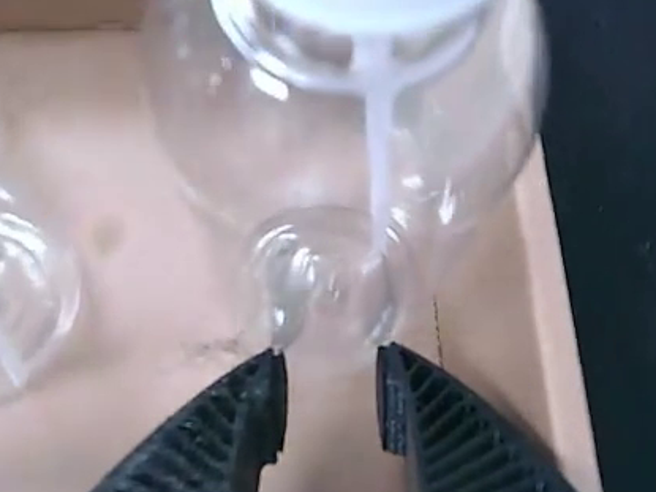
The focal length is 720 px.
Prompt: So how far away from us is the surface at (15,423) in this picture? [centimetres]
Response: 14.3 centimeters

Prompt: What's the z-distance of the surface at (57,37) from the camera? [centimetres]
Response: 16.8 centimeters

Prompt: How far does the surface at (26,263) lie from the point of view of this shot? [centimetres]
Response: 15.2 centimeters

